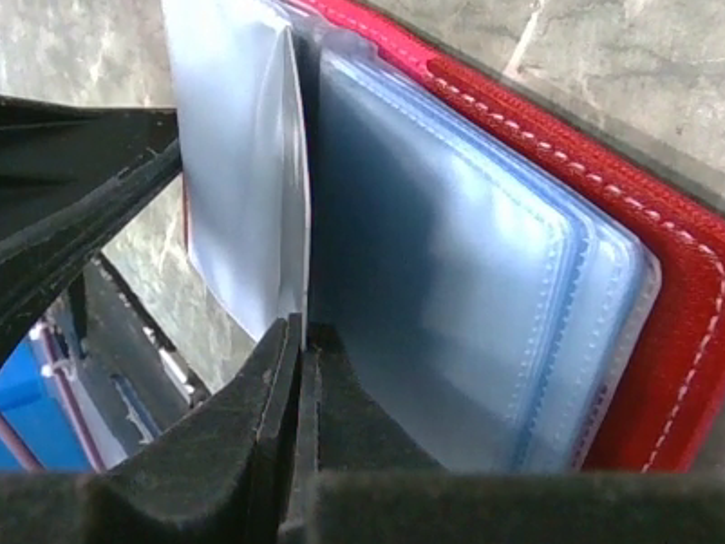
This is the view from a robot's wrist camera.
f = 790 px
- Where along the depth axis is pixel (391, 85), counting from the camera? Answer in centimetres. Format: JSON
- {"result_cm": 12.2}
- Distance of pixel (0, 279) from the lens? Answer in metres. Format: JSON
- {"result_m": 0.168}
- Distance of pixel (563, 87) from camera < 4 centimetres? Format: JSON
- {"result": false}
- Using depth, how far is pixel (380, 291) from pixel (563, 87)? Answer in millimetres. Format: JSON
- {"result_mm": 50}
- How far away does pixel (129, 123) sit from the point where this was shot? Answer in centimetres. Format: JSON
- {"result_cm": 20.0}
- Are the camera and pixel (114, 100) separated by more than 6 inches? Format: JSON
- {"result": true}
